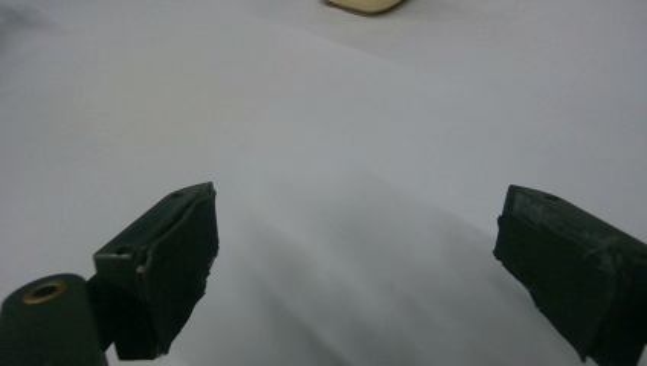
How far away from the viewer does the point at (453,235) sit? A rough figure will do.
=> About 14 cm.
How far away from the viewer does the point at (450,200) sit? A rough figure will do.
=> About 16 cm.
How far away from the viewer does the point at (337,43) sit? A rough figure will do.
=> About 26 cm.
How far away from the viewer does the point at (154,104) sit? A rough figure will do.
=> About 23 cm.
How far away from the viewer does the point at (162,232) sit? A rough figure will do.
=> About 7 cm.
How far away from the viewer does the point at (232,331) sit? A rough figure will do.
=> About 13 cm.
